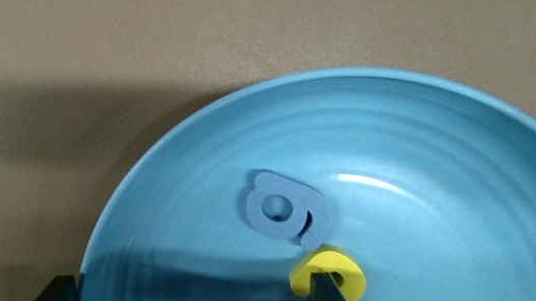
Query: Find the left/right offset of the sky blue plate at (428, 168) relative to the tips of the gripper.
Result: 9.2 cm to the right.
